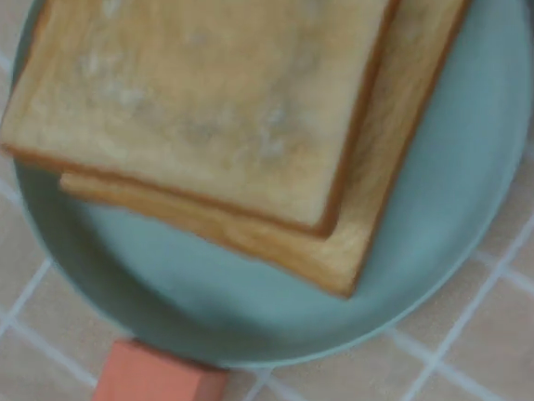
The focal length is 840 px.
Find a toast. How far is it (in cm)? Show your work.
Position in the image: (193, 86)
Edge pixels: (38, 24), (363, 104)
Span in the image = sqrt((363 - 38)^2 + (104 - 24)^2) = 335 px
Real span ≈ 11.2 cm
Distance = focal length * real span / span in the image = 840 * 11.2 / 335 = 28.1 cm
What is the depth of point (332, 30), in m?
0.266
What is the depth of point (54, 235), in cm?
31.2
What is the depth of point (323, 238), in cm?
27.8
